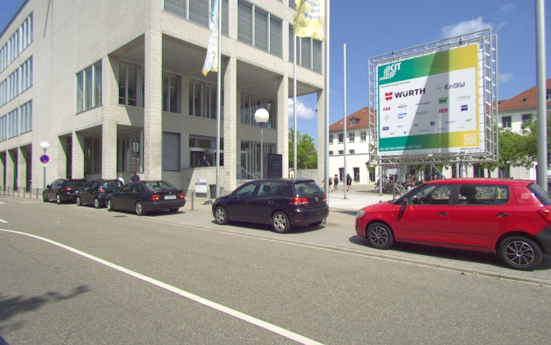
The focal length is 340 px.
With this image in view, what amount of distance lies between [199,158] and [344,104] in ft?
39.0

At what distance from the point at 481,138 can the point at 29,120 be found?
3857cm

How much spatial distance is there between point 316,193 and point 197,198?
50.5 ft

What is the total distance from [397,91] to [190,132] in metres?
18.0

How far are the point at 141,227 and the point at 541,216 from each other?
10078 millimetres

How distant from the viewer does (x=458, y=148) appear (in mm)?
10017

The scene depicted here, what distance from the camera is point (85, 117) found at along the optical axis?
23.5 metres

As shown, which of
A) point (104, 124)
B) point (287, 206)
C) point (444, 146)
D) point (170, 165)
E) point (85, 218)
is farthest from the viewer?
point (170, 165)

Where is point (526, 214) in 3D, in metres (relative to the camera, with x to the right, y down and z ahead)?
(4.12, 0.66, 5.78)

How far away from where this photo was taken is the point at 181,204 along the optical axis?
1418 cm

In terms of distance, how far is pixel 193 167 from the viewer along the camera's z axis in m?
28.5

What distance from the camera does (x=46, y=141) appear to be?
29.0 meters

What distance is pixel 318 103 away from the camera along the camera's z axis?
30283 millimetres

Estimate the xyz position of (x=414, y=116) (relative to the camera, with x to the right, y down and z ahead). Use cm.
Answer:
(433, -171, 1082)

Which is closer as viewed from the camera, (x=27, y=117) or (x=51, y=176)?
(x=51, y=176)

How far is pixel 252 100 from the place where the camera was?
3118 cm

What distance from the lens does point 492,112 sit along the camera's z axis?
31.1 ft

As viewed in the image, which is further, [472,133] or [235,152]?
[235,152]

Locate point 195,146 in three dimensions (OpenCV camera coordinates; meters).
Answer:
(-6.55, -2.07, 27.71)

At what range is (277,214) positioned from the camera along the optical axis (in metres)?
9.59

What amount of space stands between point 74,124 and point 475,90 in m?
25.3

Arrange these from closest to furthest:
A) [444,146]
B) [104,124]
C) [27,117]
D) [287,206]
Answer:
[287,206], [444,146], [104,124], [27,117]

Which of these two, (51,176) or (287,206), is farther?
(51,176)
